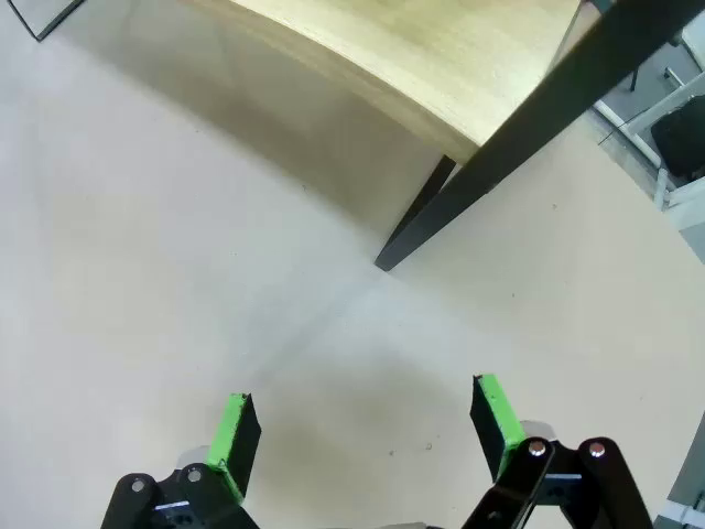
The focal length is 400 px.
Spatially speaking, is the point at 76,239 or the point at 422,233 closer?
the point at 422,233

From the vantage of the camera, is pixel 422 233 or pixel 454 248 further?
pixel 454 248

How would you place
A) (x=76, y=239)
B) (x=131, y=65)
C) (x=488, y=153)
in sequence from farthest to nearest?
1. (x=131, y=65)
2. (x=76, y=239)
3. (x=488, y=153)

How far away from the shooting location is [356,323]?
253 mm

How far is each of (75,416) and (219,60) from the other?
29.0 centimetres

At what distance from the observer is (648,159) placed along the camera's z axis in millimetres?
1083

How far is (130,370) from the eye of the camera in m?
0.229

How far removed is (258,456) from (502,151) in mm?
226

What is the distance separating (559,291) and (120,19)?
451 mm

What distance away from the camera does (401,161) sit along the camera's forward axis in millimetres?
275

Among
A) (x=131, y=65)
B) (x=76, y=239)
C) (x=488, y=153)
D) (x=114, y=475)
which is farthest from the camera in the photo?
(x=131, y=65)

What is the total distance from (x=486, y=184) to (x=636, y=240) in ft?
0.923

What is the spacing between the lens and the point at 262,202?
0.258 meters

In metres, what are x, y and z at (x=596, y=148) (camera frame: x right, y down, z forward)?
(0.225, -0.115, 0.305)

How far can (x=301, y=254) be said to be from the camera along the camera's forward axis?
0.256 m

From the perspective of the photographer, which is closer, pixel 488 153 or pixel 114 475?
pixel 488 153

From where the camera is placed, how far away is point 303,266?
0.835 feet

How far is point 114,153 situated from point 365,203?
0.631ft

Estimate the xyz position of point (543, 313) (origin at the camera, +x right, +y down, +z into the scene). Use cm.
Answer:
(14.3, 3.1, 27.1)

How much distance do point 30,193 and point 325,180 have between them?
24.0 cm

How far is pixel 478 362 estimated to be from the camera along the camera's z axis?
0.850ft

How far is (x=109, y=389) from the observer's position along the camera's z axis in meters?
0.224

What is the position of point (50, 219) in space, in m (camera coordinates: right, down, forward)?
(-0.229, -0.040, 0.235)
